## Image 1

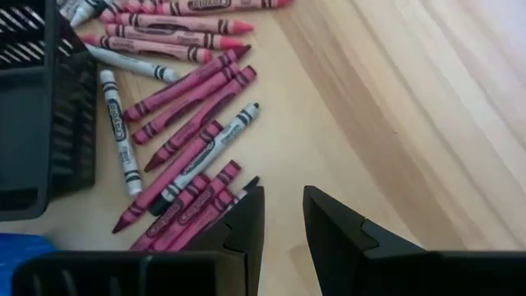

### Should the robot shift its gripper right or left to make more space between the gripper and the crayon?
right

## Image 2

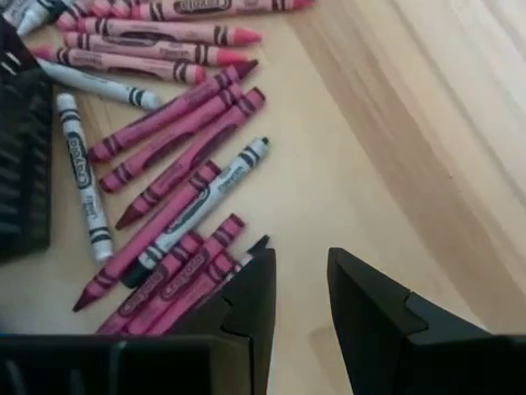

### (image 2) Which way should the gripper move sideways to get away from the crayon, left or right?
right

